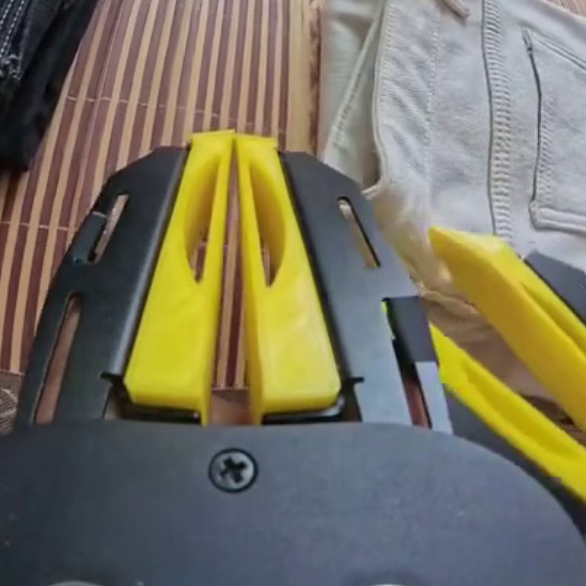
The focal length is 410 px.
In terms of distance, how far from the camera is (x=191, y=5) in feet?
0.814

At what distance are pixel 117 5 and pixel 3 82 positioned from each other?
0.408 feet

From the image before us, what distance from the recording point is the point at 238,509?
2.20 inches

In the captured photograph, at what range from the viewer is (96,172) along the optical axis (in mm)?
226

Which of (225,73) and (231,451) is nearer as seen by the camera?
(231,451)

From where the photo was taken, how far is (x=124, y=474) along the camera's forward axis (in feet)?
0.184

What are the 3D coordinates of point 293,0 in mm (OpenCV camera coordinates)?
(7, -246, 290)

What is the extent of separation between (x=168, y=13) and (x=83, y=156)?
130 millimetres

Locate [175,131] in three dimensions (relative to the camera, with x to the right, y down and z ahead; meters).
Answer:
(-0.077, -0.103, 0.245)

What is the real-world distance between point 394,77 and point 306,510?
0.255 meters

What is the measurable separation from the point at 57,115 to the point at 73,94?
19 millimetres

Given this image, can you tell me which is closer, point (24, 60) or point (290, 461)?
point (290, 461)

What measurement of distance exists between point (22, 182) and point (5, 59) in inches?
3.17

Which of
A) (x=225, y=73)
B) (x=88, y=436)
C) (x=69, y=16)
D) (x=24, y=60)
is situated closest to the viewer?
(x=88, y=436)

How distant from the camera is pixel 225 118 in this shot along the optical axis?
0.260 m

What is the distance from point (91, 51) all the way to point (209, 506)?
0.922 feet

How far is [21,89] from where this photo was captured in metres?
0.185

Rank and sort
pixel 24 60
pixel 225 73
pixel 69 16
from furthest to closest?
pixel 225 73
pixel 69 16
pixel 24 60

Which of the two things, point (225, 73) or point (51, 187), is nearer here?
point (51, 187)

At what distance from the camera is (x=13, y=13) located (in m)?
0.153

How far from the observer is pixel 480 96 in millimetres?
268

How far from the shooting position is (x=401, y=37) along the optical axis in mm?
238

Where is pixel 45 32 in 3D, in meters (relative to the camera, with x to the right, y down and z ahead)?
(-0.152, -0.150, 0.183)
